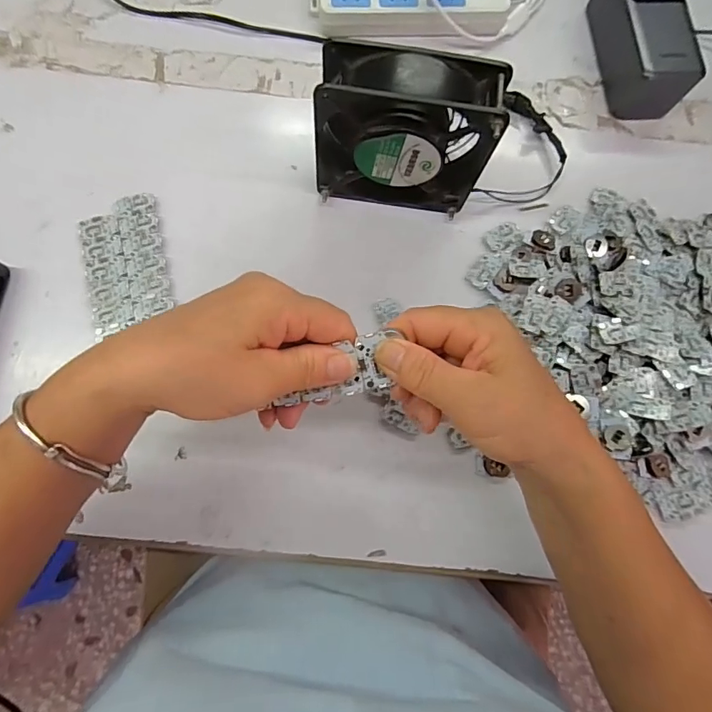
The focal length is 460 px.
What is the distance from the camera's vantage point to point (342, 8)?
390mm

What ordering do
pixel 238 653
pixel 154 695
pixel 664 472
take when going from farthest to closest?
pixel 664 472, pixel 238 653, pixel 154 695

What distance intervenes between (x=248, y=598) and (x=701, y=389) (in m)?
0.35

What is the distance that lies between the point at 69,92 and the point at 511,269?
15.97 inches

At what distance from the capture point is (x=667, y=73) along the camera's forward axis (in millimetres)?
367

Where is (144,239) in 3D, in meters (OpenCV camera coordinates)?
(-0.168, -0.093, 0.358)

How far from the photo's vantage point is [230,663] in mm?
248

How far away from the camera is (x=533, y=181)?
0.39 meters

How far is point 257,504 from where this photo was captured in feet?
1.09

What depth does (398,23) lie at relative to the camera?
0.40 meters

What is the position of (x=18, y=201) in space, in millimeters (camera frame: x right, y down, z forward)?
(-274, -126, 362)

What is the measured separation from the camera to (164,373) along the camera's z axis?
20.1 centimetres

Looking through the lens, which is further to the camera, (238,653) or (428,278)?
(428,278)

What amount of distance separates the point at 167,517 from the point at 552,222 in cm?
37.4

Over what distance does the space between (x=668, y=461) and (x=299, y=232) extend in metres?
0.33

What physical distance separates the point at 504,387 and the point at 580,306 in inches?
6.87

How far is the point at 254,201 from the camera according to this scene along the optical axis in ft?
1.24

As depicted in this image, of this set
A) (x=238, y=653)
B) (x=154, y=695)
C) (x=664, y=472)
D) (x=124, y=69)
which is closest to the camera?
(x=154, y=695)

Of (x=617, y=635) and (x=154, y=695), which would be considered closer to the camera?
(x=154, y=695)

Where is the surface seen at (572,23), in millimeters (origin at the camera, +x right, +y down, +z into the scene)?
(205, -316, 425)

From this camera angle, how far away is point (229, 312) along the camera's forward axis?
0.21 meters

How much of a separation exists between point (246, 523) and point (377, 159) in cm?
27.6
